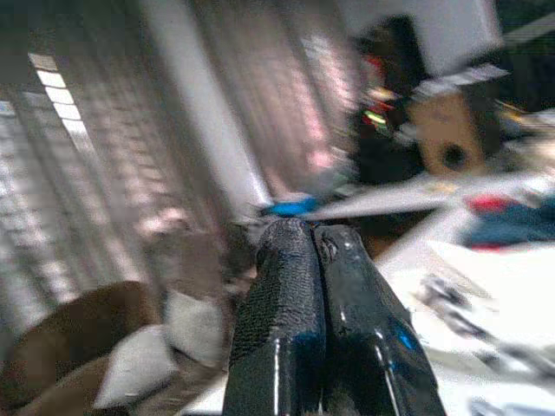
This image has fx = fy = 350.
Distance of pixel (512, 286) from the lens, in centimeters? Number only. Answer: 49.8
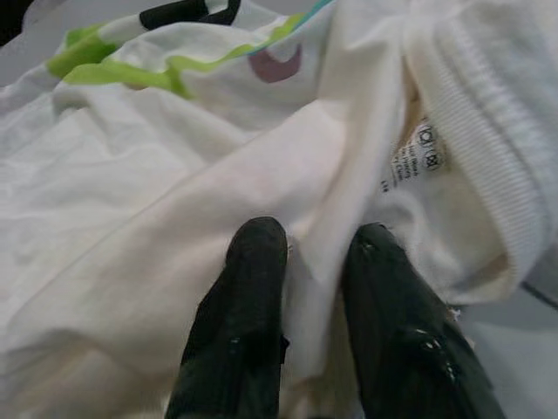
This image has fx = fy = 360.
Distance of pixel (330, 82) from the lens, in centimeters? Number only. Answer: 12.7
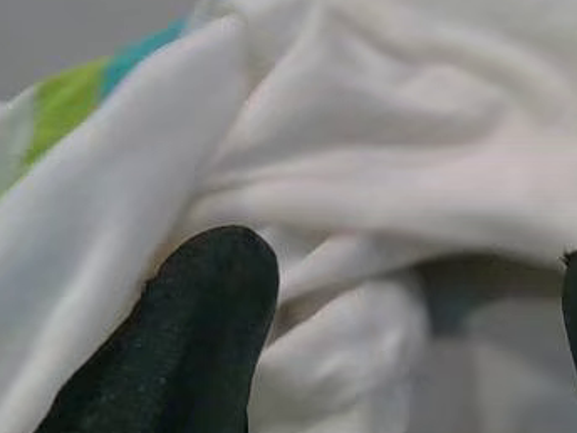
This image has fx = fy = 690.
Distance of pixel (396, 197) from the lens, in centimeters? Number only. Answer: 13.2
